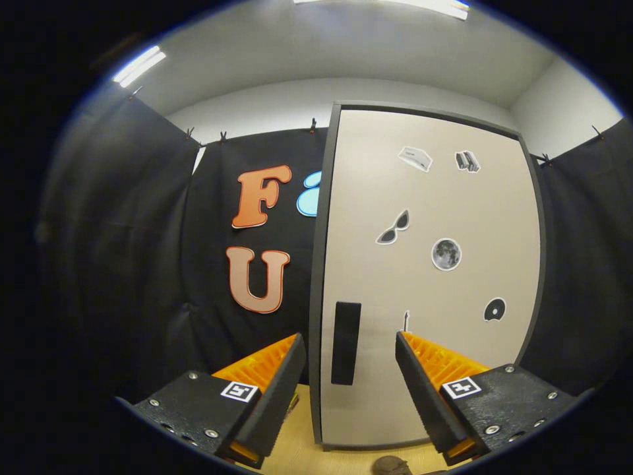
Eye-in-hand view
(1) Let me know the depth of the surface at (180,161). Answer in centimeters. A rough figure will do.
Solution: Somewhere near 91 cm.
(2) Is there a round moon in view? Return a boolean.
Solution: true
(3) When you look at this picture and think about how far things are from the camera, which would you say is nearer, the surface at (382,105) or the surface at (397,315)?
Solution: The surface at (397,315) is in front.
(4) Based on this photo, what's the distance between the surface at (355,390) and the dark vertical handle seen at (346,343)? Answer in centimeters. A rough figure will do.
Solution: The distance is about 10 cm.
